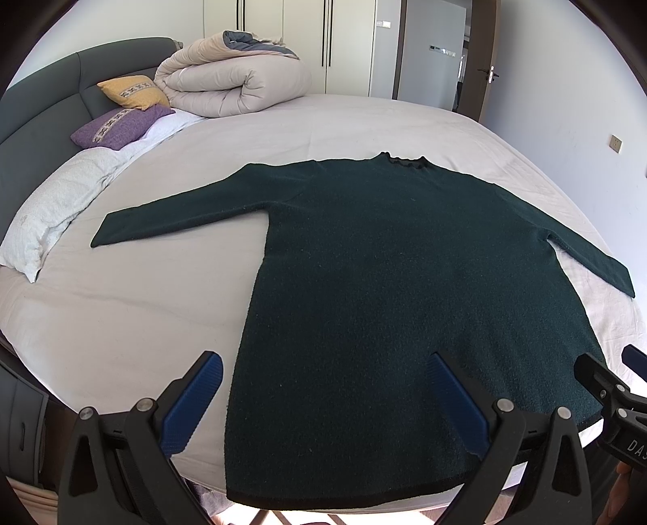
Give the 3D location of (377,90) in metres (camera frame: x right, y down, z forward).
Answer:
(0.489, -1.749, 1.769)

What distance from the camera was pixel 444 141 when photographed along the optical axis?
61.9 cm

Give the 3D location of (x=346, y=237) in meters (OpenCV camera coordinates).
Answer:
(0.024, -0.046, 0.260)

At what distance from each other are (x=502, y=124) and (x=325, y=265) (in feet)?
7.48

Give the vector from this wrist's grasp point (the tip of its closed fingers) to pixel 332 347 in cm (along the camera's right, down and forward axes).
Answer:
(0.7, 1.7, 6.0)

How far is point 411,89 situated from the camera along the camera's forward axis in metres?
2.40

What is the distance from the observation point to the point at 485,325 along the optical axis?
0.20 metres

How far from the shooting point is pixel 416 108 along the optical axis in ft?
3.24

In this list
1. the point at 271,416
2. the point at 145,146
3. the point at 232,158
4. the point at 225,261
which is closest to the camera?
the point at 271,416

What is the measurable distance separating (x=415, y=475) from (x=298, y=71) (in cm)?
146.6

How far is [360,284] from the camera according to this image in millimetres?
229

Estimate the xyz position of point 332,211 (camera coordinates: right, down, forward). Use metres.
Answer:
(0.009, -0.083, 0.293)

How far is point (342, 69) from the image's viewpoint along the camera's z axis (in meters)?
1.57

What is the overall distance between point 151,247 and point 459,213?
0.44 metres

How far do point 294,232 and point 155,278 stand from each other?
176 mm

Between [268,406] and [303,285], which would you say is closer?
[268,406]

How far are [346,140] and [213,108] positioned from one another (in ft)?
2.35

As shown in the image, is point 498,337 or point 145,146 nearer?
point 498,337

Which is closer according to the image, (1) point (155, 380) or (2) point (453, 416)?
(2) point (453, 416)

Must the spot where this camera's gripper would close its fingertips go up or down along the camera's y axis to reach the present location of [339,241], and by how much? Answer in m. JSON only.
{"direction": "up", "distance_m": 0.075}

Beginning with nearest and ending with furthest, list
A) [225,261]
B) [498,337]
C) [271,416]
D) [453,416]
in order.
[453,416]
[271,416]
[498,337]
[225,261]

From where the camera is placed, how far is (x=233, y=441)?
0.14 meters

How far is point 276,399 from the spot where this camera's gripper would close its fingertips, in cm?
6.6

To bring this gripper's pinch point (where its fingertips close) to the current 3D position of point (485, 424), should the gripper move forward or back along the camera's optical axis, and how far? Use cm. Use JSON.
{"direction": "back", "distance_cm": 7.2}

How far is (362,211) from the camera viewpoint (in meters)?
0.29

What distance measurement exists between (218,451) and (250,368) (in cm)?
8.0

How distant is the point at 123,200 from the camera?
423 mm
